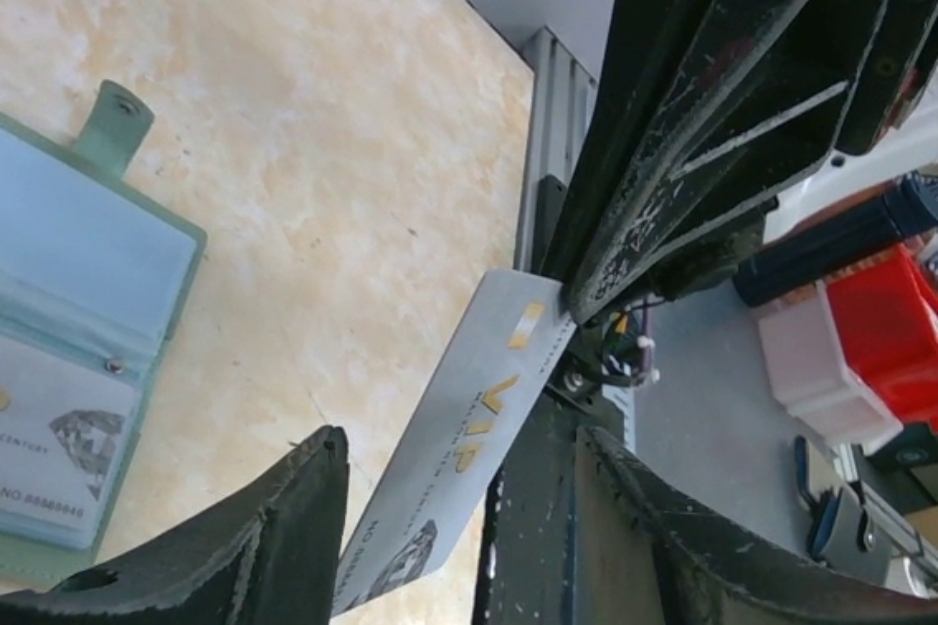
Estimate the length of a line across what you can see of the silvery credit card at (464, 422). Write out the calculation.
True size ≈ 8.4 cm
Endpoints: (368, 600), (543, 278)
Size in pixels = sqrt((543 - 368)^2 + (600 - 278)^2) = 366 px
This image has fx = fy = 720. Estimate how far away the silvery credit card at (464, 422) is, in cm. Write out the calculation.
Distance from the camera = focal length * true size / size in pixels = 720 * 8.4 / 366 = 16.5 cm
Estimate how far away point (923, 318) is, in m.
0.693
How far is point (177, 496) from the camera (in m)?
0.269
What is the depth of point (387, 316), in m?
0.390
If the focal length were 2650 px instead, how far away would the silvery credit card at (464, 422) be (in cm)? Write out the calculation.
Distance from the camera = focal length * true size / size in pixels = 2650 * 8.4 / 366 = 60.8 cm
